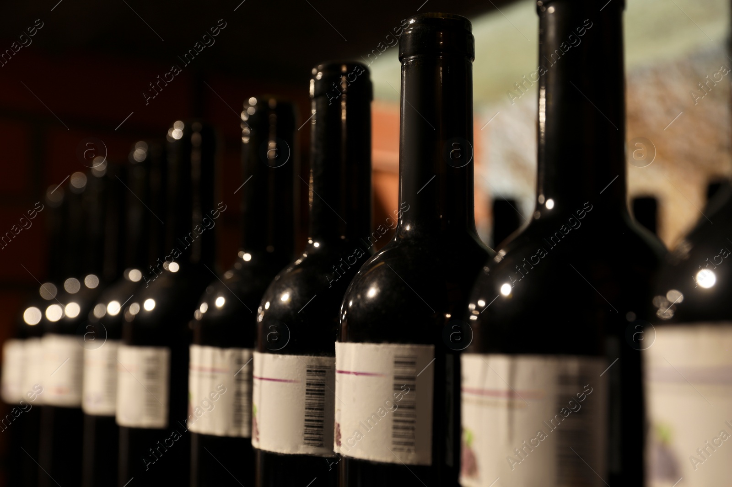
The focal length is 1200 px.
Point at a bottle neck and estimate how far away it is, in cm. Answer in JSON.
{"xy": [436, 145], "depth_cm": 47.1}
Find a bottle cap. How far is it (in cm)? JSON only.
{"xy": [437, 36], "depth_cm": 46.2}
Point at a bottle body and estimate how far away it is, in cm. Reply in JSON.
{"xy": [415, 281], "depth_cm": 45.8}
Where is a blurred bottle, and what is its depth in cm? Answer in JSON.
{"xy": [169, 320], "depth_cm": 63.4}
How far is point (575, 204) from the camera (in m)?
0.418
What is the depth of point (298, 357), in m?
0.510
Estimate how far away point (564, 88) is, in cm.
41.6
